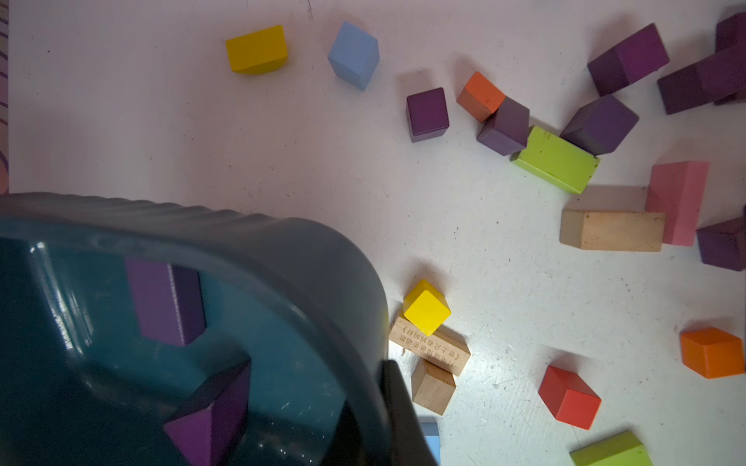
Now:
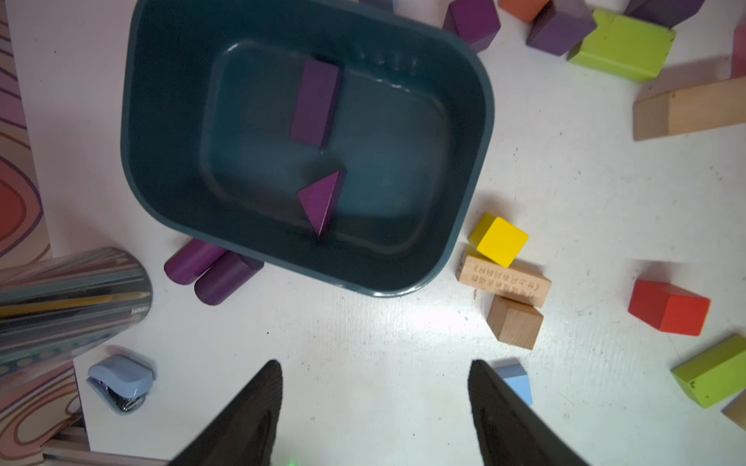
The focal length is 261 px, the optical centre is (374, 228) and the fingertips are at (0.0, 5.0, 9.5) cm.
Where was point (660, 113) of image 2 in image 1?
[577, 228]
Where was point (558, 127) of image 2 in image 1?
[496, 217]
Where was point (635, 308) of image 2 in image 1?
[542, 392]
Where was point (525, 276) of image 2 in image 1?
[447, 345]
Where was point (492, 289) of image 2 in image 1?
[416, 351]
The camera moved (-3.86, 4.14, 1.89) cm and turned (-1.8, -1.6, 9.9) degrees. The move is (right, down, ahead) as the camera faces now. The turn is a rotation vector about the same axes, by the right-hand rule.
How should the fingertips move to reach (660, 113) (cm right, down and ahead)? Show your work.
In image 1: (577, 228)
Lens distortion: small
Corrected for the turn = (577, 228) rotated by (1.8, 1.6, -9.9) degrees = (586, 183)
Disparity in x = 586 − 660 = -74 px
Pixels from centre = 586 − 374 = 212 px
Depth = (focal length × move right − pixels from centre × move ahead) ÷ disparity = (261 × (-3.86) − 212 × 1.89) ÷ (-74) = (-1007.46 − 400.68) ÷ (-74) = -1408.14 ÷ (-74) = 19.0 cm
Right of the camera ≈ 20.9 cm
Down from the camera ≈ -7.9 cm
From the fingertips = (right, down, depth) − fingertips = (20.9, -7.9, 19.0) − (0.0, 5.0, 9.5) = (20.9, -12.9, 9.5) cm
If I closed now, would that point be between the fingertips? no
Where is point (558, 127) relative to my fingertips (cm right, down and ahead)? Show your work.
In image 1: (496, 217)
Lens distortion: small, but non-square pixels can throw off triangulation
Estimated depth ≈ 21.5 cm
Right of the camera ≈ 15.2 cm
Down from the camera ≈ -7.8 cm
From the fingertips = (right, down, depth) − fingertips = (15.2, -7.8, 21.5) − (0.0, 5.0, 9.5) = (15.2, -12.8, 12.0) cm
If I closed now, would that point be between the fingertips? no
